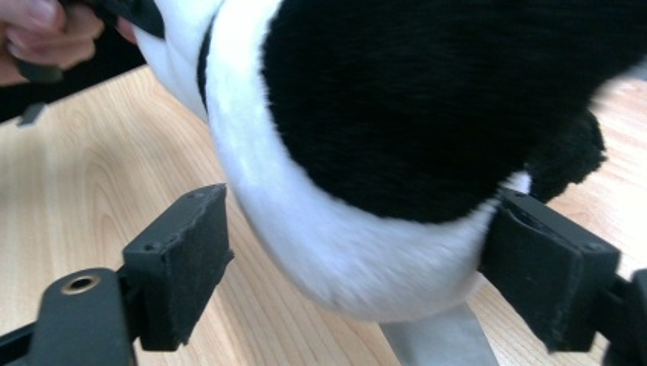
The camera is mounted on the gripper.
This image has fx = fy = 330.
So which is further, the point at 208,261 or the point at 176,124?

The point at 176,124

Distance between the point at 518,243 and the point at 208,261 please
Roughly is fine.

7 centimeters

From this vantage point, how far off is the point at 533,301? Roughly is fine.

7 centimeters

